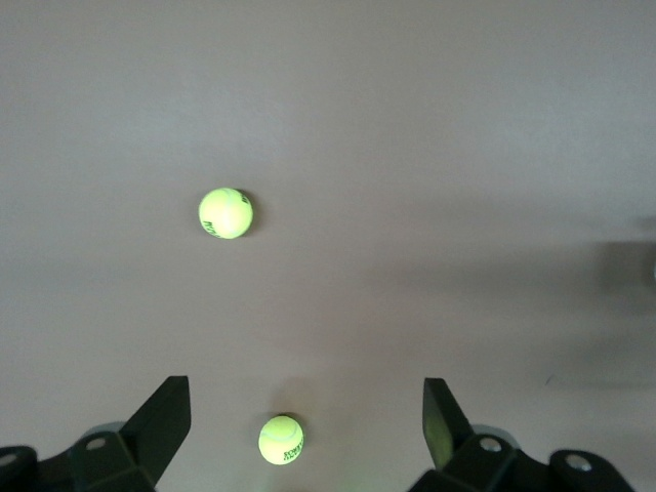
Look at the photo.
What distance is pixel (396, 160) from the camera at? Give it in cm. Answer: 54.3 cm.
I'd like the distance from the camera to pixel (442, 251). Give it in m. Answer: 0.570 m.
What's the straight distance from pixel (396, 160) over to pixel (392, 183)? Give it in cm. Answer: 3.2 cm.
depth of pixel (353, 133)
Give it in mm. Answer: 537 mm.
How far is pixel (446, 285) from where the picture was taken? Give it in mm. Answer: 581 mm.
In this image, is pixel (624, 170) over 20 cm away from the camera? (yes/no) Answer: Yes.
